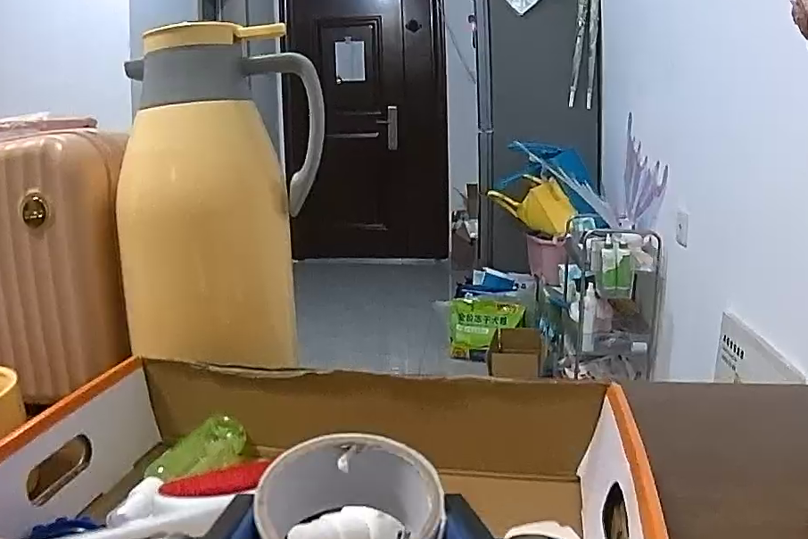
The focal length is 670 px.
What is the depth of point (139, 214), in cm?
47.2
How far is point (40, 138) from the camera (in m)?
0.461
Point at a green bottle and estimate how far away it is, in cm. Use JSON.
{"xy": [216, 443], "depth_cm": 42.1}
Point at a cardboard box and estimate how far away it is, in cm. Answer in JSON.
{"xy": [514, 355], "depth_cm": 212.6}
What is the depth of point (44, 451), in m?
0.355
